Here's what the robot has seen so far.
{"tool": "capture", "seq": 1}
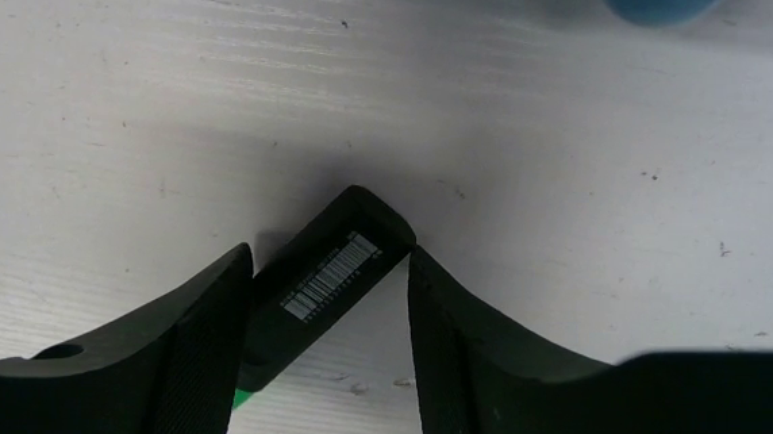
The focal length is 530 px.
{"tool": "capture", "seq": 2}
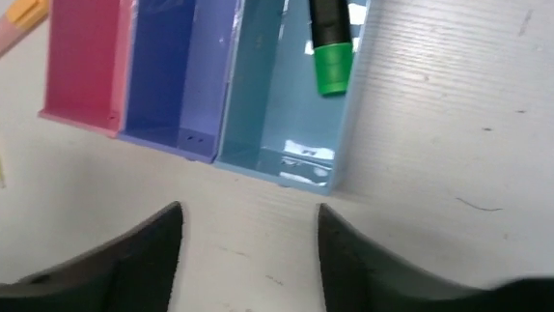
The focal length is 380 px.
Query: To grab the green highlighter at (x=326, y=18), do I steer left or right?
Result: right
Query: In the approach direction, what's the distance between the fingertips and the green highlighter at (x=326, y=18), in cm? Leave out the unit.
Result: 15.7
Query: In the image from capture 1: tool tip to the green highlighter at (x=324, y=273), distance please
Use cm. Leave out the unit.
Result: 1.4
